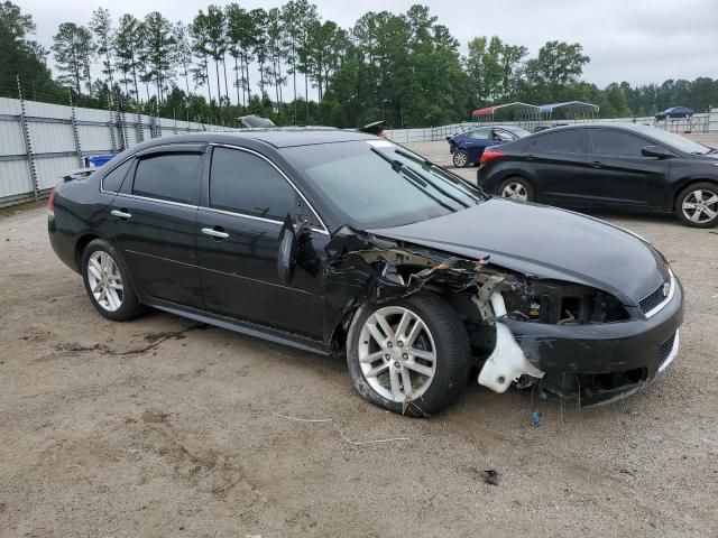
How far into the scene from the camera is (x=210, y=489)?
9.37ft

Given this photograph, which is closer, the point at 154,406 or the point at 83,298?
the point at 154,406

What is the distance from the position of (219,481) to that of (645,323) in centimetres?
229

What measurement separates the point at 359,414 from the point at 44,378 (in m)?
2.30

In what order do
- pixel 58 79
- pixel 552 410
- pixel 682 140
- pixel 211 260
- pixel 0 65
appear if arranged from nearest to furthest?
pixel 552 410 → pixel 211 260 → pixel 682 140 → pixel 0 65 → pixel 58 79

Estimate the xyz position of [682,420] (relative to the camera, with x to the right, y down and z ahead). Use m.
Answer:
(1.79, 0.84, 3.31)

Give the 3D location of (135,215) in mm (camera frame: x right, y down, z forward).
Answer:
(-1777, -423, 4754)

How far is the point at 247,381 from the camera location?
3.99 m

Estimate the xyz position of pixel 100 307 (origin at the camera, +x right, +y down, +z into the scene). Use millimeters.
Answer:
(-2294, 343, 5312)

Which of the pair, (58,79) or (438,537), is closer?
(438,537)

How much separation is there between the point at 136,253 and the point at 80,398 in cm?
135

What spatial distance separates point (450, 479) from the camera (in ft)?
9.42

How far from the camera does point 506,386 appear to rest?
310 centimetres

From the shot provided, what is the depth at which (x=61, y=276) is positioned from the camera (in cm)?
697

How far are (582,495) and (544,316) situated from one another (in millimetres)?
879

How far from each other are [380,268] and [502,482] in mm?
1307

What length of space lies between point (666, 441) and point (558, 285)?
1.00 meters

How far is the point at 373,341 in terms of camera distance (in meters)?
3.59

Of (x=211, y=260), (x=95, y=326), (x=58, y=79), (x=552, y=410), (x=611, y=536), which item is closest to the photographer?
(x=611, y=536)

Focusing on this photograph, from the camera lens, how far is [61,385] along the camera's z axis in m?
4.05

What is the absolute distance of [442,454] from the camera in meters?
3.07

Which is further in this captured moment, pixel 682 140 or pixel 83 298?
pixel 682 140

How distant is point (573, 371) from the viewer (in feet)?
9.84
